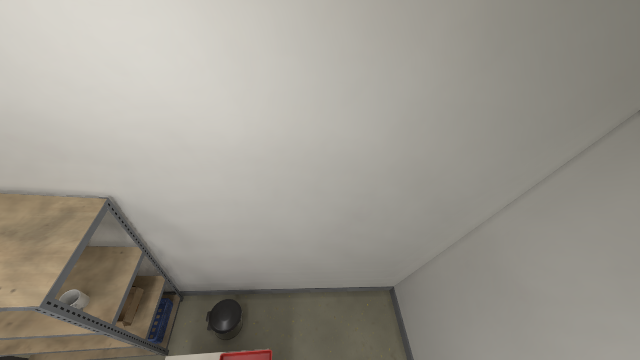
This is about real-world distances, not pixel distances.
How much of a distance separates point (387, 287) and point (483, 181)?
181.9 cm

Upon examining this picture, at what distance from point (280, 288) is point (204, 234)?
1.238 m

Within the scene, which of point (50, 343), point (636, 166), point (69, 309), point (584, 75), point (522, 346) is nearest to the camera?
point (584, 75)

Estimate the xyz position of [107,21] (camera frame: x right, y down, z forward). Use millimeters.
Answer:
(-539, -402, 591)

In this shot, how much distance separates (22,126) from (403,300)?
9.458 feet

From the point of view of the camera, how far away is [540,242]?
1.268m

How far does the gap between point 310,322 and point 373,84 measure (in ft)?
7.645

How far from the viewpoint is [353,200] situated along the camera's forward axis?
1.283m

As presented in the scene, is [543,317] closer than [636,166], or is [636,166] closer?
[636,166]

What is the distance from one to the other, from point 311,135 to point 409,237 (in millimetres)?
1197

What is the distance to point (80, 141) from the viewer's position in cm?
85.2

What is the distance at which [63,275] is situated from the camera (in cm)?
85.5

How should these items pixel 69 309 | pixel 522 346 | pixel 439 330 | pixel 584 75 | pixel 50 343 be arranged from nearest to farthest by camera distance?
1. pixel 584 75
2. pixel 69 309
3. pixel 522 346
4. pixel 50 343
5. pixel 439 330

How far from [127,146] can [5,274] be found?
583 mm

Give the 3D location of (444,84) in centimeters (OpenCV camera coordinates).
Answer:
(42.8, -32.8, 80.1)

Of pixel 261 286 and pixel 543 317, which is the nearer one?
pixel 543 317

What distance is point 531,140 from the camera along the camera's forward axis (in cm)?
104.3

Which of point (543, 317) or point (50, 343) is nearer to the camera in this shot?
point (543, 317)

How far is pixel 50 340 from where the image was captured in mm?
1427

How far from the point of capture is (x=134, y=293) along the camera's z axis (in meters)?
1.563

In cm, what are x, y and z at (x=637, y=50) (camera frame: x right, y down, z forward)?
(104.3, -42.5, 76.6)

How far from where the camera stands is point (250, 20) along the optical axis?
615 millimetres

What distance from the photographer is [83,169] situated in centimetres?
95.5
